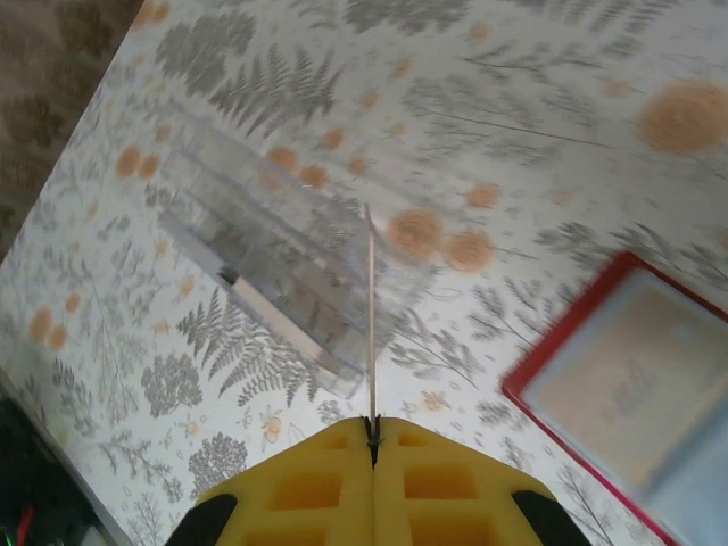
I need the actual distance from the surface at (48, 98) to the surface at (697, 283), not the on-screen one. Around 730 millimeters, point to point.
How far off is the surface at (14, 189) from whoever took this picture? It's about 586 millimeters away.
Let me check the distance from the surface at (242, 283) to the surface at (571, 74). Just about 255 millimeters.
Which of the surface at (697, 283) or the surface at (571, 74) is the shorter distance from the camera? the surface at (697, 283)
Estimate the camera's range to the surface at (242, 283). 291 millimeters or so.
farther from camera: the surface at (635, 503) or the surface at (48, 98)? My answer is the surface at (48, 98).
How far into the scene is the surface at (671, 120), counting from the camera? Roughly 254 millimeters from the viewpoint.
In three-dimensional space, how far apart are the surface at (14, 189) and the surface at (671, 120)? They're about 728 millimeters apart.
